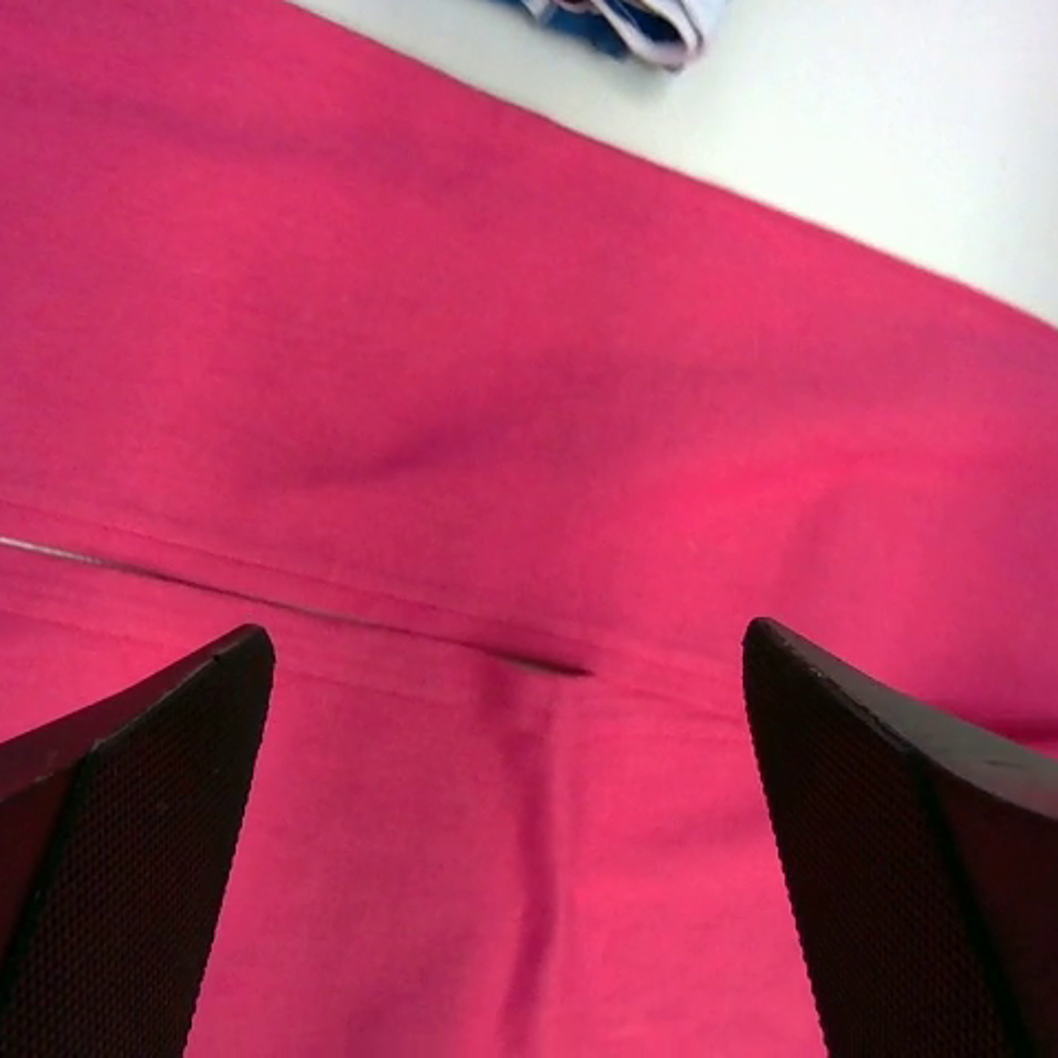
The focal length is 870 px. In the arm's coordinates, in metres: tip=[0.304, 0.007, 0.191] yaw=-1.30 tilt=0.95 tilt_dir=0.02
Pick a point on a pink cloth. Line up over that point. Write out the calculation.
Pink cloth: pixel (166, 292)
Going straight down, the gripper lands at: (343, 593)
Error right in the image ~ -0.061 m
Error up in the image ~ 0.105 m
Image right, in the arm's axes = (cos(yaw), sin(yaw)) = (cos(-1.30), sin(-1.30)) = (0.267, -0.964)
Image up, in the arm's axes = (-sin(yaw), cos(yaw)) = (0.964, 0.267)
Move = error right * image right + error up * image up = -0.061 * (0.267, -0.964) + 0.105 * (0.964, 0.267) = (0.085, 0.087) m
Target = tip + move = (0.304, 0.007) + (0.085, 0.087) = (0.389, 0.094) m
Length of the move = sqrt(0.085**2 + 0.087**2) = 0.122 m
Already lined up (within 0.02 m)? 0.122 >= 0.02, so no
